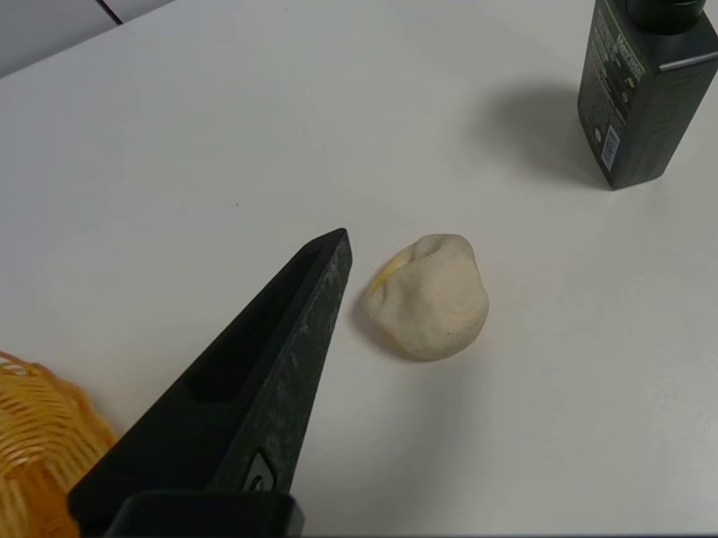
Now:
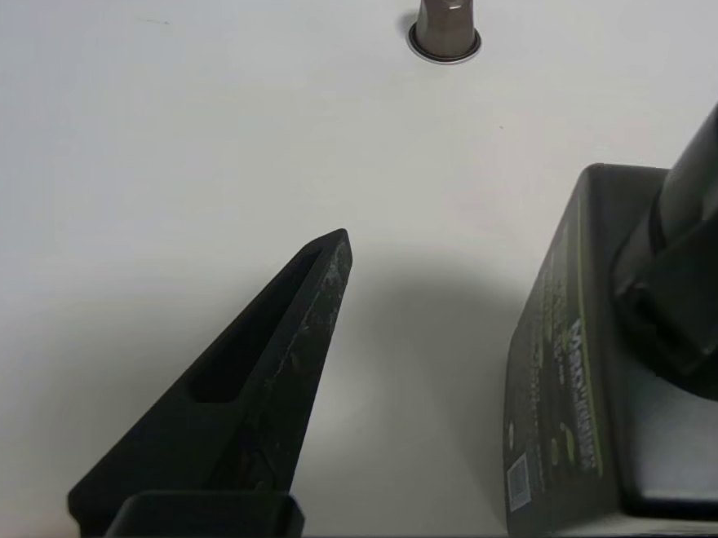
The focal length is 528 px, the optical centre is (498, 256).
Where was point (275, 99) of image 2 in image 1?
[378, 25]
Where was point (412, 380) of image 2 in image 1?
[534, 143]
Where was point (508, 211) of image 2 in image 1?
[546, 42]
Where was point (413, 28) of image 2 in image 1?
out of view
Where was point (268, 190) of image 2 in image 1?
[406, 77]
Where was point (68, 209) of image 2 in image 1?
[307, 123]
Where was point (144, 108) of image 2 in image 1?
[307, 57]
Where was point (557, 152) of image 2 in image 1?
out of view
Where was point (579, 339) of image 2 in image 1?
[623, 41]
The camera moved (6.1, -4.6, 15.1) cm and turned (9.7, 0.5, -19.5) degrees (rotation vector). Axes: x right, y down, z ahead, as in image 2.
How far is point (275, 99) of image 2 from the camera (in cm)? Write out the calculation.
Same point in image 1: (378, 25)
Lens distortion: small
Corrected for the turn = (378, 25) rotated by (-9.7, -0.5, 19.5) degrees = (445, 98)
Shift in x = 445 - 275 = 170 px
Pixels from centre = 445 - 498 = -53 px
Depth = (focal length * move right - pixels from centre * move ahead) / shift = (528 * 6.1 - (-53) * 15.1) / 170 = (3220.8 - (-800.3)) / 170 = 4021.1 / 170 = 23.7 cm
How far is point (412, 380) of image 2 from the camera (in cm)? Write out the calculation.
Same point in image 1: (534, 143)
Lens distortion: small
Corrected for the turn = (534, 143) rotated by (-9.7, -0.5, 19.5) degrees = (549, 250)
Shift in x = 549 - 412 = 137 px
Pixels from centre = 549 - 498 = 51 px
Depth = (focal length * move right - pixels from centre * move ahead) / shift = (528 * 6.1 - 51 * 15.1) / 137 = (3220.8 - 770.1) / 137 = 2450.7 / 137 = 17.9 cm
